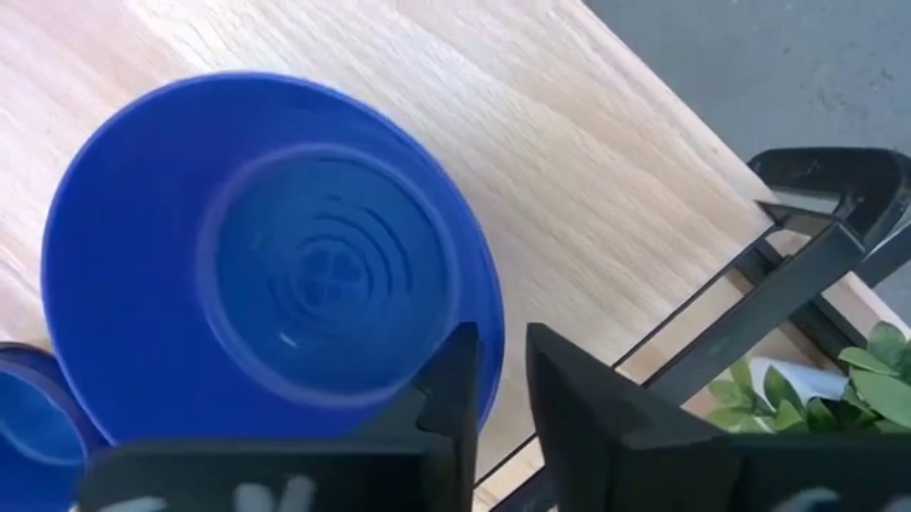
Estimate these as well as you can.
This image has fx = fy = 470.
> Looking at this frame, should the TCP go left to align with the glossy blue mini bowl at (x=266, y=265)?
yes
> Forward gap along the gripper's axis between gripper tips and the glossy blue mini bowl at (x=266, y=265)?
about 1.5 in
